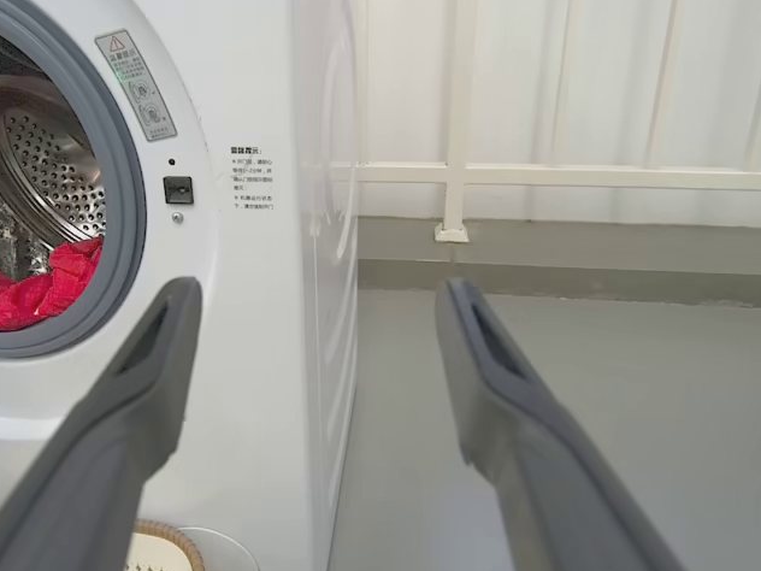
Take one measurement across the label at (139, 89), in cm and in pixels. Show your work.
Physical size ≈ 8.1 cm
Endpoints: (110, 33), (165, 137)
Apparent size = √((165 - 110)² + (137 - 33)²) = 118 px
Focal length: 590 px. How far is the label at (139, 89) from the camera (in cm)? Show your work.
Distance = focal length × physical size / apparent size = 590 × 8.1 / 118 = 40.5 cm
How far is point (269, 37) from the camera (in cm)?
37.5
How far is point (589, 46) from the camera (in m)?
1.271
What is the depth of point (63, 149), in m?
0.855
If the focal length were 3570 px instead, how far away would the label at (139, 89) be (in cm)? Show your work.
Distance = focal length × physical size / apparent size = 3570 × 8.1 / 118 = 245.1 cm
